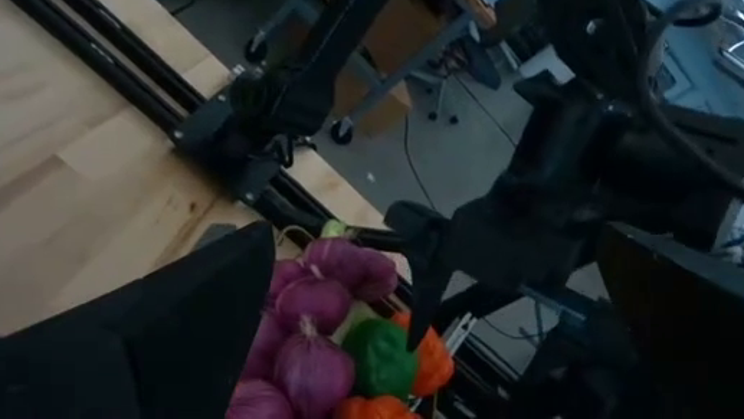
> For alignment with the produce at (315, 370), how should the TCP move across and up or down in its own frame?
5.8 centimetres to the left, then 14.5 centimetres down
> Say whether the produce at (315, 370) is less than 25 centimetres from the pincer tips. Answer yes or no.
Yes
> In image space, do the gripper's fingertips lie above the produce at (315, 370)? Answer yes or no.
Yes
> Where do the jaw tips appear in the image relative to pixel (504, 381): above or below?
Above
